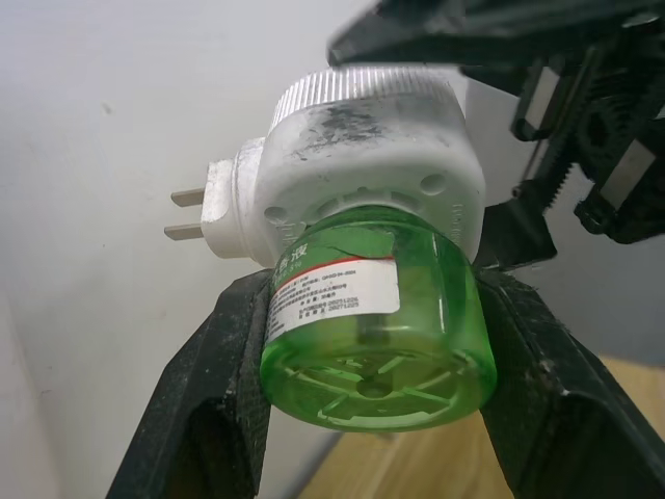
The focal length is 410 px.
Next, the distance between the spot at pixel (x=514, y=333) and the mosquito repellent heater located at (x=358, y=156). Report lengths in cm. No need to be exact. Number only.
Answer: 4
Distance of the spot at pixel (x=94, y=124) relative to the spot at pixel (x=428, y=390) (cm)? No need to be exact. Number only.
Answer: 24
Need depth of the spot at pixel (x=401, y=258) from the camera. Report lengths in cm. No need to be exact. Number only.
Answer: 7
Determine the distance from the spot at pixel (x=310, y=187) to the spot at pixel (x=368, y=405). Report lengths in cm. No need to be exact. Number only.
Answer: 4
